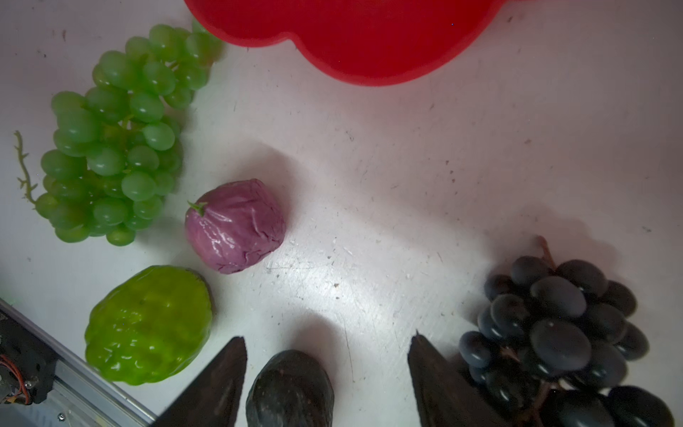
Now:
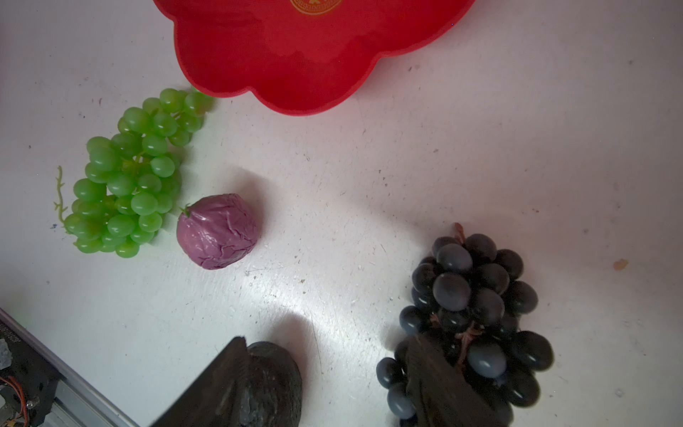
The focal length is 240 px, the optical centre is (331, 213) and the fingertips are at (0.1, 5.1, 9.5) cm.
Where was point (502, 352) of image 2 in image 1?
[607, 414]
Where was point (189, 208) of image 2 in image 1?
[201, 204]
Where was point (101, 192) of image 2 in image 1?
[80, 169]
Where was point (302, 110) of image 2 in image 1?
[369, 77]
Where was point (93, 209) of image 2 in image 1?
[71, 189]
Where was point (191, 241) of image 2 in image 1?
[207, 245]
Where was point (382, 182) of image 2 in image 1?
[448, 177]
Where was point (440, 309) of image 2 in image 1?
[525, 350]
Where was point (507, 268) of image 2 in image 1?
[617, 308]
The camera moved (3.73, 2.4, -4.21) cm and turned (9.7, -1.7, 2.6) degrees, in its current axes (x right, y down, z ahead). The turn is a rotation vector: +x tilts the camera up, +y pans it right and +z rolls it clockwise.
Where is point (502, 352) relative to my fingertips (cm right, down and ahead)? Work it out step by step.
Same point in image 1: (607, 414)
Lens distortion: small
With the camera's turn undone = (607, 414) rotated by (-9.7, 1.7, -2.6) degrees = (690, 489)
Shift in x = 690 - 502 = 188 px
Pixels from centre = 690 - 331 = 359 px
Depth = (focal length · move right - pixels from centre · move ahead) / shift = (240 · 3.73 - 359 · (-4.21)) / 188 = (895.2 - (-1511.39)) / 188 = 2406.59 / 188 = 12.8 cm
Right of the camera ≈ 9.2 cm
Down from the camera ≈ 7.0 cm
Offset = (right, down, depth) - fingertips = (9.2, 7.0, 12.8) - (0.1, 5.1, 9.5) = (9.1, 1.9, 3.3) cm
Would the fingertips close on that exact spot? no
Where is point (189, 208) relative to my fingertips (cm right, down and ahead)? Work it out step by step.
Same point in image 1: (201, 204)
Lens distortion: small
With the camera's turn undone = (201, 204) rotated by (-9.7, 1.7, -2.6) degrees = (209, 250)
Shift in y = 250 - 208 = 42 px
Pixels from centre = 250 - 213 = 37 px
Depth = (focal length · move down - pixels from centre · move ahead) / shift = (240 · 2.4 - 37 · (-4.21)) / 42 = (576 - (-155.77)) / 42 = 731.77 / 42 = 17.4 cm
Right of the camera = (x - centre x) · depth / focal length = (189 - 331) · 17.4 / 240 = -10.3 cm
Down from the camera = (y - centre y) · depth / focal length = (208 - 213) · 17.4 / 240 = -0.4 cm
Offset = (right, down, depth) - fingertips = (-10.3, -0.4, 17.4) - (0.1, 5.1, 9.5) = (-10.4, -5.5, 7.9) cm
Would the fingertips close on that exact spot? no
